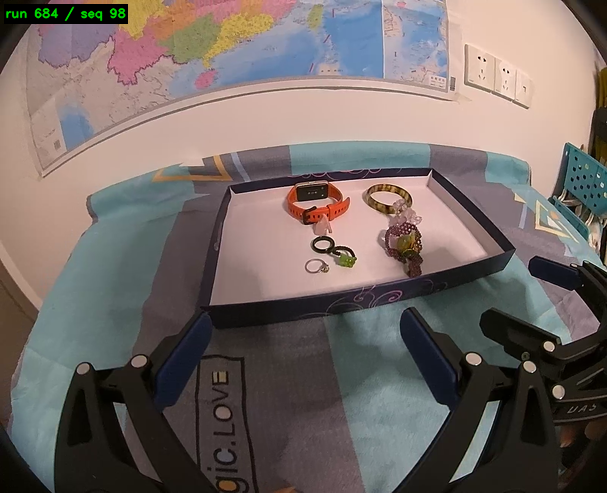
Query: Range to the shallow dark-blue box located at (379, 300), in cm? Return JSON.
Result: {"value_cm": 17.0}
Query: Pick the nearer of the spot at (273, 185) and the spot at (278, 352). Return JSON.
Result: {"value": "spot at (278, 352)"}
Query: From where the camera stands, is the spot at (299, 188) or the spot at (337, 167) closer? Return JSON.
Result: {"value": "spot at (299, 188)"}
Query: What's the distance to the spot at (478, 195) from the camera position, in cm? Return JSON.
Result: {"value_cm": 30.3}
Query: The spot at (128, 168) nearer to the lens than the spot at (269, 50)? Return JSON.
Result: {"value": false}
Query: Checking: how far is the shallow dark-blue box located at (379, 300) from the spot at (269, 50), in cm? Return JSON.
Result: {"value_cm": 35.5}
